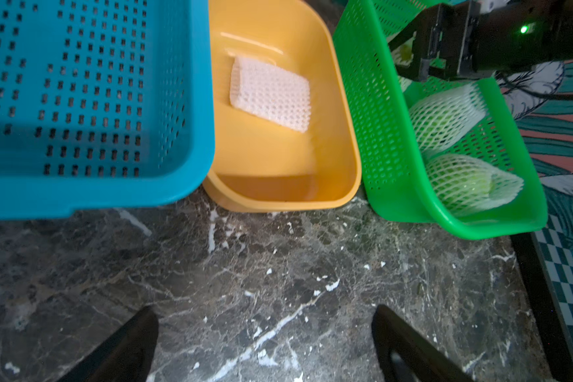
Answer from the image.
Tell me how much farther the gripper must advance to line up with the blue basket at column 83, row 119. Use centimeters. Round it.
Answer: 14cm
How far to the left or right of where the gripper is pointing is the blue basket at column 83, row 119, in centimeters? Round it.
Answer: 16cm left
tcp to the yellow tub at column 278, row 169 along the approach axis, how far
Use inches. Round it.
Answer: 7in
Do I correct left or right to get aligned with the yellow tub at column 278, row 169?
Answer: right
